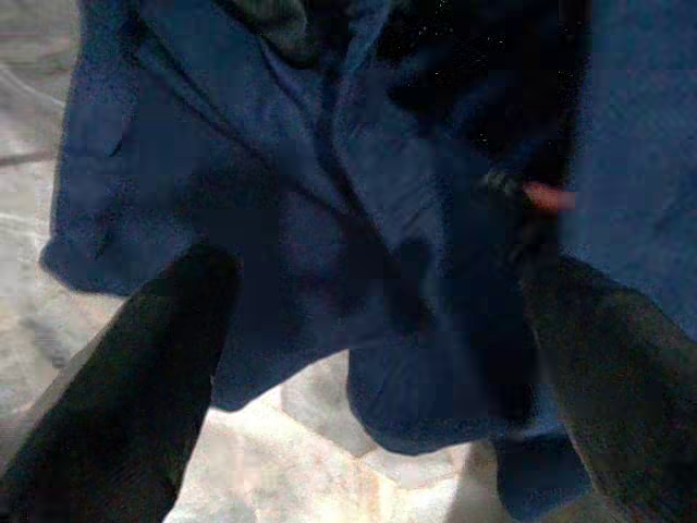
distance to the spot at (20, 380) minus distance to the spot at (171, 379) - 62 cm.
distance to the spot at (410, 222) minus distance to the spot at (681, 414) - 8 cm.
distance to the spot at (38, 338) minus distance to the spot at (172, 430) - 66 cm.
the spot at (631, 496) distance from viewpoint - 6 cm.
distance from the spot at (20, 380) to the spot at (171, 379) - 80 cm.
